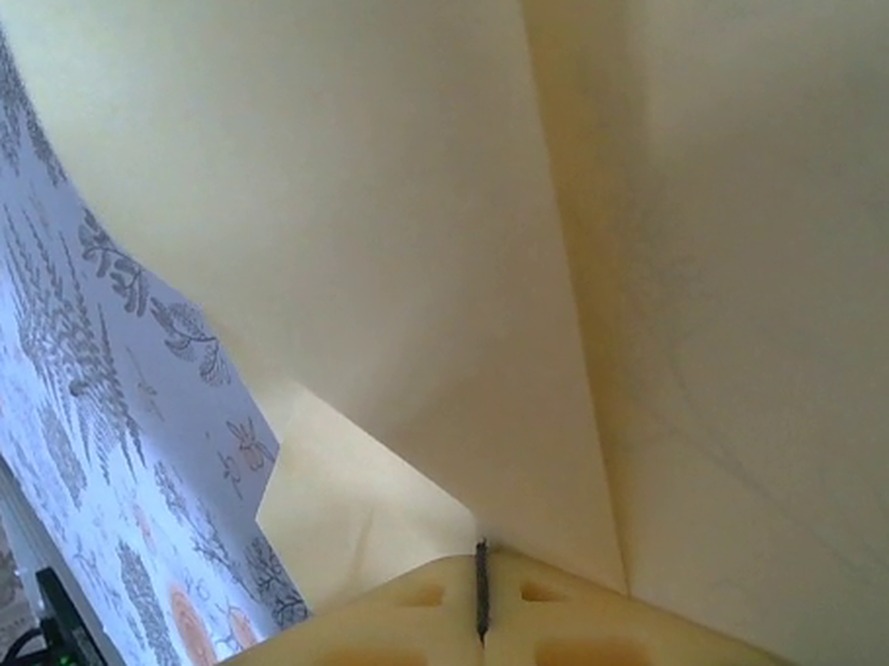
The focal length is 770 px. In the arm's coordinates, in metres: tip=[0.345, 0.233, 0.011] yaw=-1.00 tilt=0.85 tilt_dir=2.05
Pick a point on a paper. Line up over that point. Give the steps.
Paper: at (430, 129)
Going straight down, the gripper lands at: (499, 582)
Offset right in the picture ≈ -0.003 m
Offset up in the picture ≈ 0.056 m
Picture right, in the arm's axes = (cos(yaw), sin(yaw)) = (cos(-1.00), sin(-1.00)) = (0.540, -0.841)
Picture up, in the arm's axes = (-sin(yaw), cos(yaw)) = (0.841, 0.540)
Move = offset right × picture right + offset up × picture up = -0.003 × (0.540, -0.841) + 0.056 × (0.841, 0.540) = (0.045, 0.033) m
New position = tip + move = (0.345, 0.233) + (0.045, 0.033) = (0.390, 0.266) m
Length of the move = √(0.045² + 0.033²) = 0.056 m
Already lined up (within 0.02 m)? 0.056 ≥ 0.02, so no
